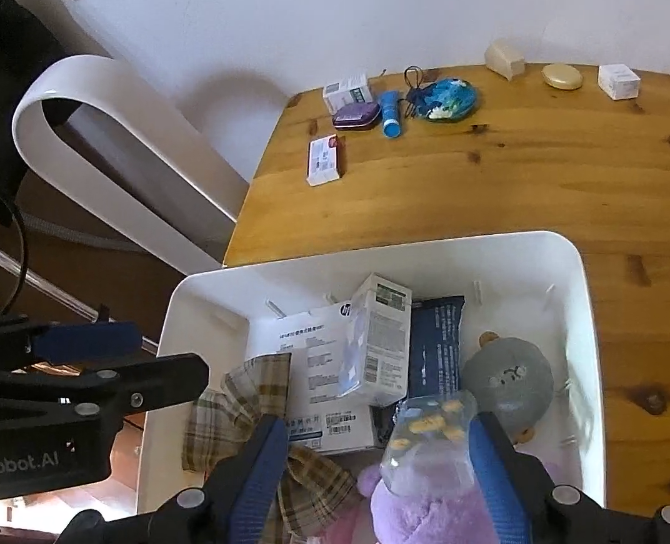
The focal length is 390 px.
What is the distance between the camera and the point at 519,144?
1.179ft

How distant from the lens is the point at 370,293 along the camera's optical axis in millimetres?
262

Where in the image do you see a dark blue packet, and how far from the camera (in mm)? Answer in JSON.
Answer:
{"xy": [434, 343], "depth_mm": 254}

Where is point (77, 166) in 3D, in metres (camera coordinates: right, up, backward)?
(-0.404, 0.175, -0.492)

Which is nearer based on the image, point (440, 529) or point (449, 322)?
point (440, 529)

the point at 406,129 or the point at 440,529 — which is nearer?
the point at 440,529

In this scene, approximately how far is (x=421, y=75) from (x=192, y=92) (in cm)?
38.3

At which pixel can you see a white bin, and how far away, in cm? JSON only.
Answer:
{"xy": [525, 280], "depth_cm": 24.8}

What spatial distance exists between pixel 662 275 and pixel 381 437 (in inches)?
10.59

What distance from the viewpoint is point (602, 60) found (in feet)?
1.244

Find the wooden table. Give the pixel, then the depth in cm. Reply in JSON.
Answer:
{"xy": [562, 180], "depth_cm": 31.9}

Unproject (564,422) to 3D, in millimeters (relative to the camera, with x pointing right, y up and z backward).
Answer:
(155, -100, -215)

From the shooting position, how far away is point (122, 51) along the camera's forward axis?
51.1 centimetres

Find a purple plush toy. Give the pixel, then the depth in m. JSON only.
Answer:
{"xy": [431, 524], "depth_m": 0.168}

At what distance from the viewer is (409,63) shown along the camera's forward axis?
488 millimetres

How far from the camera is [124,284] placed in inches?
29.24

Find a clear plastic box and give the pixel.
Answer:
(431, 443)

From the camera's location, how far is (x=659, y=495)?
0.164m

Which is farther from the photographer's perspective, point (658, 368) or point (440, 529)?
point (658, 368)

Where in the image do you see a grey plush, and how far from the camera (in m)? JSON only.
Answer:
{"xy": [506, 380], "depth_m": 0.224}

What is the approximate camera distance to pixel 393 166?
405 mm

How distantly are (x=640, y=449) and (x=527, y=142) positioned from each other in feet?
1.031

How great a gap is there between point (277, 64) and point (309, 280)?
0.410m
